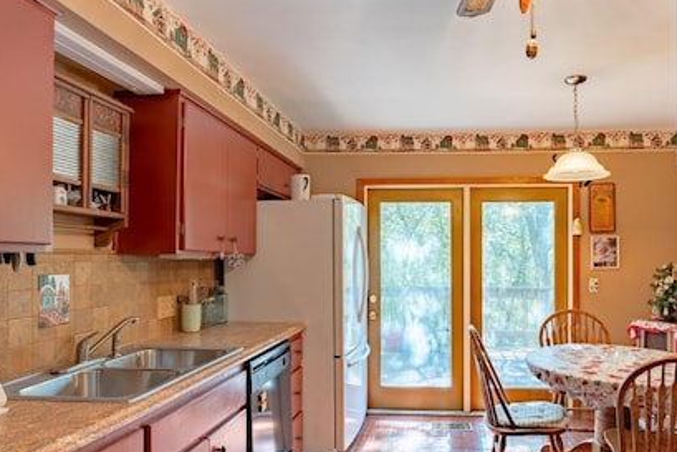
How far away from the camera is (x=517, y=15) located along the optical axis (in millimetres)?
2242

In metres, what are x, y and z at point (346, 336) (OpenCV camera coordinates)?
(0.06, 0.71, 3.43)

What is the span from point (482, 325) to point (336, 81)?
7.59ft

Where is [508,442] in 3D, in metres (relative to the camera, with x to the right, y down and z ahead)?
(1.18, 1.51, 3.52)

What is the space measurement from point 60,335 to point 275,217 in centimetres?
152

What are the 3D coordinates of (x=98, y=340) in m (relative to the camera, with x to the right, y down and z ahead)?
(-1.02, 0.50, 2.47)

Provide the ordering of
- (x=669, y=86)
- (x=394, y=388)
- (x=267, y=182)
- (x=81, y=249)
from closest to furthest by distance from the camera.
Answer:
(x=81, y=249) → (x=669, y=86) → (x=267, y=182) → (x=394, y=388)

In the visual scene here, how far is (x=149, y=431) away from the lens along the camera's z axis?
167cm

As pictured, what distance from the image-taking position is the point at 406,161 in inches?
176

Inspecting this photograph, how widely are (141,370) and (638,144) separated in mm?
3890

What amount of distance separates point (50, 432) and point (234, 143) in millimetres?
2063

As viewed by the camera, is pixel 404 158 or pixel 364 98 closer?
pixel 364 98

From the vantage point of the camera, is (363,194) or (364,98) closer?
(364,98)

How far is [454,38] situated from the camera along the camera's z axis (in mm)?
2509

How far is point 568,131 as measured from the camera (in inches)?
166

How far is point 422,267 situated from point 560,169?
178cm

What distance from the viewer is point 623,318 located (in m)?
4.05

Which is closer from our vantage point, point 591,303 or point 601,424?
point 601,424

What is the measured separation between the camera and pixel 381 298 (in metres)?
4.46

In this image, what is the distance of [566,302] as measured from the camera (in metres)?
4.17

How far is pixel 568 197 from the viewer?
166 inches

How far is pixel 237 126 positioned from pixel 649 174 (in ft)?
10.5

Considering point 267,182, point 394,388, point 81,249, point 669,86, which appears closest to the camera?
point 81,249
